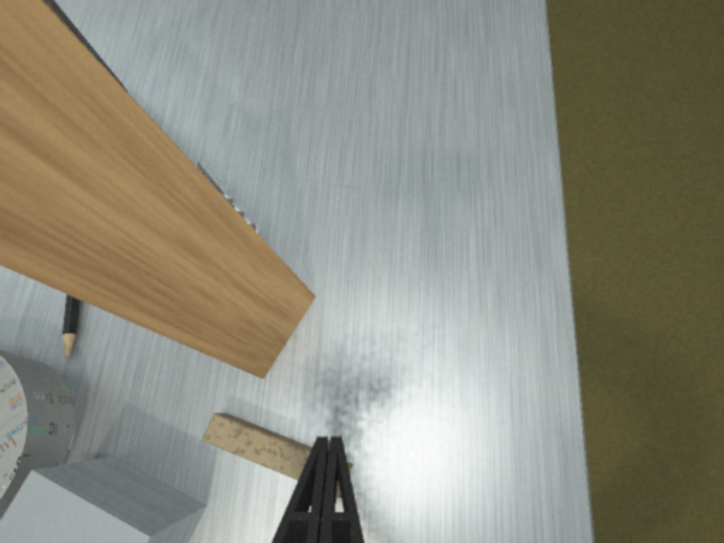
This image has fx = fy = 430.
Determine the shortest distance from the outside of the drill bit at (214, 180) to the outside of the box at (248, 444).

102 mm

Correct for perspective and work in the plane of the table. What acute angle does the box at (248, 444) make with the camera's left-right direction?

20°

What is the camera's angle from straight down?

18°

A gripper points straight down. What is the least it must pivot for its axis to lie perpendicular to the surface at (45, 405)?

85°

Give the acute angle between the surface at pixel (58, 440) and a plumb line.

6°

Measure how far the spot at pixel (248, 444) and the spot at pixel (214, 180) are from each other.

158 mm

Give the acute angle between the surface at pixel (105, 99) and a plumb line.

14°

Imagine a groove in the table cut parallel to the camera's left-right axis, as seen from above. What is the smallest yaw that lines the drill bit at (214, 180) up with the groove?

49°

